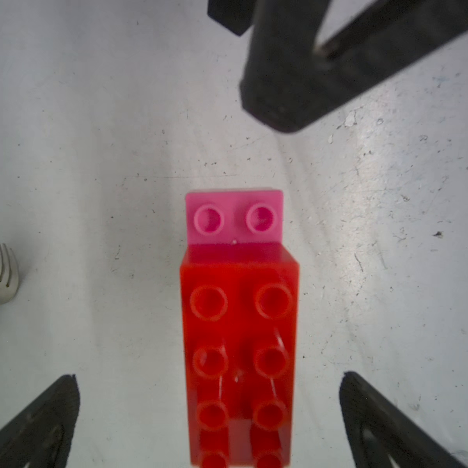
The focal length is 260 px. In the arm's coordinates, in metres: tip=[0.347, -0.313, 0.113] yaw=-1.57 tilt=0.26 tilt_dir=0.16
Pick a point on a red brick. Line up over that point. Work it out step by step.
Red brick: at (240, 344)
Spot straight below the gripper: (203, 383)
Gap right in the picture ≈ 0.011 m
Gap up in the picture ≈ 0.026 m
Picture right, in the arm's axes = (cos(yaw), sin(yaw)) = (cos(-1.57), sin(-1.57)) = (0.001, -1.000)
Picture up, in the arm's axes = (-sin(yaw), cos(yaw)) = (1.000, 0.001)
Move = gap right × picture right + gap up × picture up = 0.011 × (0.001, -1.000) + 0.026 × (1.000, 0.001) = (0.026, -0.011) m
Target = tip + move = (0.347, -0.313) + (0.026, -0.011) = (0.373, -0.324) m
Length of the move = √(0.026² + (-0.011)²) = 0.028 m
Lined up before the move (within 0.02 m)? 0.028 ≥ 0.02, so no
